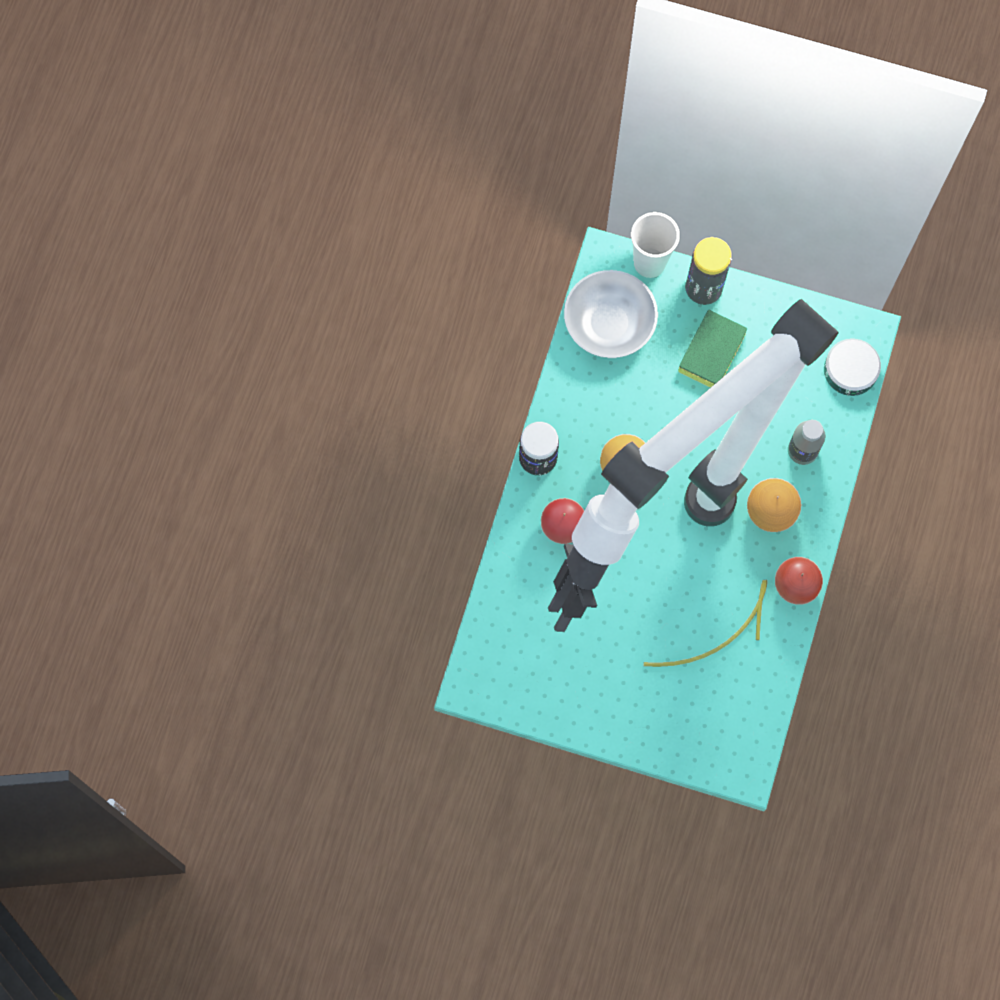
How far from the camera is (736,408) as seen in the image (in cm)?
278.0

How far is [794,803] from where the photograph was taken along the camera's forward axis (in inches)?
153.80

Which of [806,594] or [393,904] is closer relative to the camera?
[806,594]

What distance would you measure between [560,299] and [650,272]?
2.617ft

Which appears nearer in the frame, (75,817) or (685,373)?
(75,817)

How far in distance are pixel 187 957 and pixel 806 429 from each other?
1490mm

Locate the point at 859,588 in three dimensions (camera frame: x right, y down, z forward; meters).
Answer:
(0.669, 0.165, 4.017)

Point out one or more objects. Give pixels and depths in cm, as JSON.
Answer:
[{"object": "jar", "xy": [538, 448], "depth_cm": 323.2}]

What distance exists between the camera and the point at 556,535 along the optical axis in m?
3.244

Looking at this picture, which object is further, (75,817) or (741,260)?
(741,260)

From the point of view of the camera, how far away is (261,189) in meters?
4.231

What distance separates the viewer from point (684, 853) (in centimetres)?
388.1

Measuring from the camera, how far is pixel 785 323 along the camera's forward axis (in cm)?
277.2

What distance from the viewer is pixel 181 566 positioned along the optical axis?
13.194 feet

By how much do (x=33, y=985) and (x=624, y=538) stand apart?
4.662ft

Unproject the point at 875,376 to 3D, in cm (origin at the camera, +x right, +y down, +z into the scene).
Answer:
(58.0, -19.1, 333.1)

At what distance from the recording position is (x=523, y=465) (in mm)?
3301

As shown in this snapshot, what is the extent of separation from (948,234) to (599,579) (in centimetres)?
164.6
